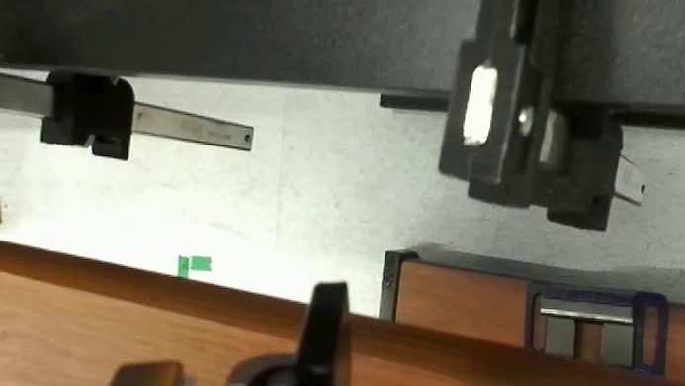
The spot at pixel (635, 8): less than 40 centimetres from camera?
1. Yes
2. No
1
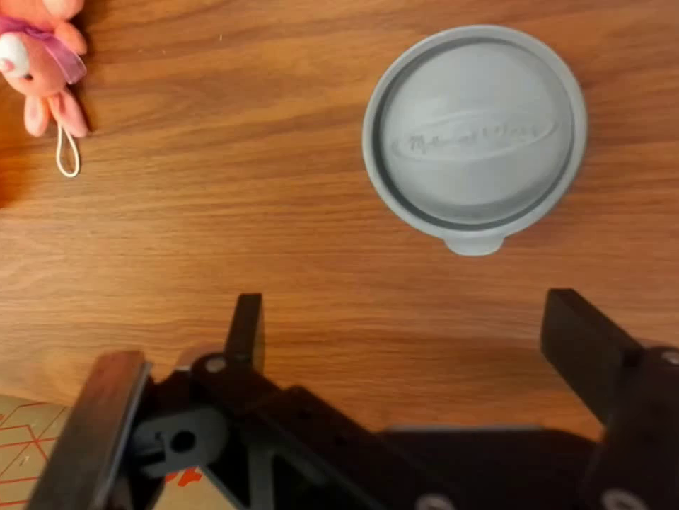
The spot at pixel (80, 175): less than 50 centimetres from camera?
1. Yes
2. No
1
